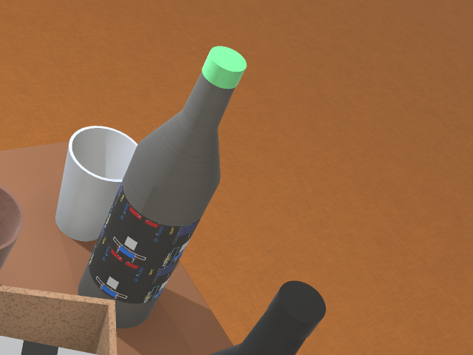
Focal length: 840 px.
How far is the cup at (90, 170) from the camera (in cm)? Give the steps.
Real size ≈ 11.8 cm
Opposite edges: (64, 234), (109, 128)
Apparent size = sqrt((109 - 64)^2 + (234 - 128)^2) = 115 px
Distance from the camera = focal length * real size / apparent size = 840 * 11.8 / 115 = 86.2 cm
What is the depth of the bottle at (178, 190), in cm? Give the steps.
Real size ≈ 7.3 cm
Opposite edges: (128, 165), (207, 205)
Apparent size = sqrt((207 - 128)^2 + (205 - 165)^2) = 89 px
Distance from the camera = focal length * real size / apparent size = 840 * 7.3 / 89 = 68.9 cm
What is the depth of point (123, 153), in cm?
85.0
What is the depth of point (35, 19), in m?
2.175
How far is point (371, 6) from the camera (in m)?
2.981
